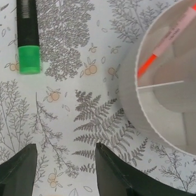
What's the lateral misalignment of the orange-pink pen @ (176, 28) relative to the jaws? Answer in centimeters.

10.0 right

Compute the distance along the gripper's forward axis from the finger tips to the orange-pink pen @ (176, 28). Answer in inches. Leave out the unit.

4.4

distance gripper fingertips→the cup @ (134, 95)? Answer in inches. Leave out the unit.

3.5

